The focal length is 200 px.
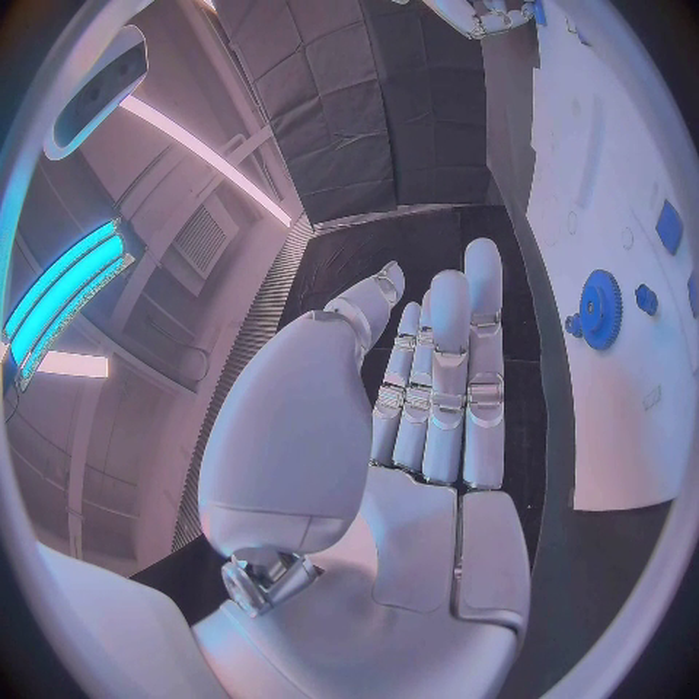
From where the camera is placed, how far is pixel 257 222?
1.870m

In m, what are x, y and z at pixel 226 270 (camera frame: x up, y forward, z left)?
(0.586, 1.519, 1.157)

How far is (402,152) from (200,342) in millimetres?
1789

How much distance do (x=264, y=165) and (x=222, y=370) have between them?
2.257 m

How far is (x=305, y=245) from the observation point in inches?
58.71

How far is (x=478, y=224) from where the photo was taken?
3.152 feet

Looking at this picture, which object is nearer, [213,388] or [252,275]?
[213,388]

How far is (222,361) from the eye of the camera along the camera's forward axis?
3.930 ft

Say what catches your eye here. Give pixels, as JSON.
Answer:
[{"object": "gear", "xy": [600, 309]}]

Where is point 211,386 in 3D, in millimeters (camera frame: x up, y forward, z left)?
(-195, 1134, 969)

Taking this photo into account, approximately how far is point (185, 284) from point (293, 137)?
122.8 centimetres

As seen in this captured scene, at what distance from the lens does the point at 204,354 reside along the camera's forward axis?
123.6cm

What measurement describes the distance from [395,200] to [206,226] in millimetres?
1602

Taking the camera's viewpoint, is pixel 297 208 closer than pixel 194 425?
No

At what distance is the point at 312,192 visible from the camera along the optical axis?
49.98 inches

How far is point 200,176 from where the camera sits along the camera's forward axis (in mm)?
1075

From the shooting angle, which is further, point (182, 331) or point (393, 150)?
point (182, 331)

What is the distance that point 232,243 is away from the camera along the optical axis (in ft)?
5.324
